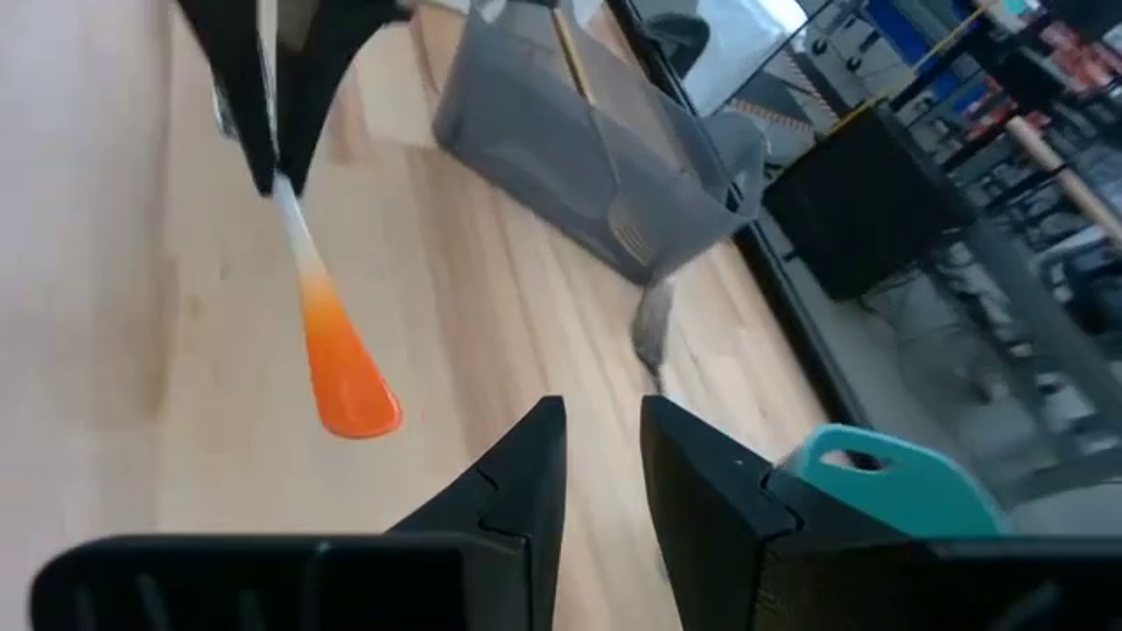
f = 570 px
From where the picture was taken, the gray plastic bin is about 32 centimeters away.
